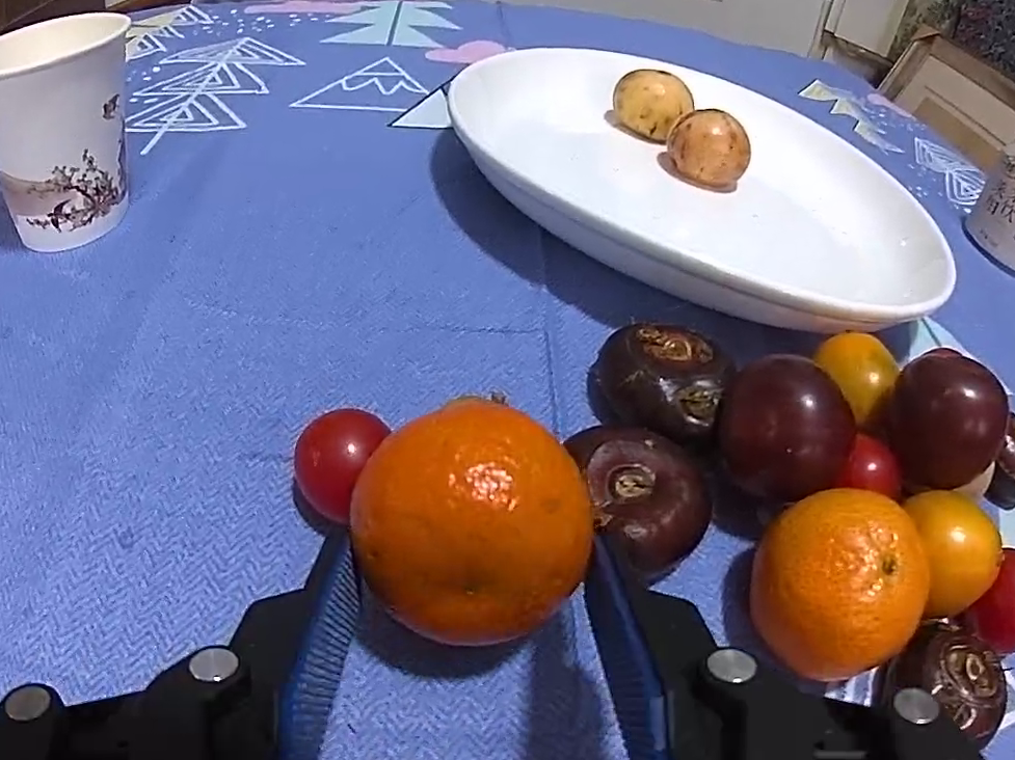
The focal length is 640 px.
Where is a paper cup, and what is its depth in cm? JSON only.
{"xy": [44, 89], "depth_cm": 16.6}
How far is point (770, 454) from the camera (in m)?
0.15
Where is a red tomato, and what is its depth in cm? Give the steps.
Location: (332, 450)
Opposite edges: (310, 506), (356, 409)
Size in the image = sqrt((356 - 310)**2 + (506 - 409)**2) = 107 px
Physical size ~ 2.5 cm
Distance = focal length * physical size / size in the image = 640 * 2.5 / 107 = 15.0 cm
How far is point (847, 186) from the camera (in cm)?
31.5
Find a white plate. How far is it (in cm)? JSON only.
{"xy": [818, 239], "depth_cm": 28.0}
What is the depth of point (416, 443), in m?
0.11
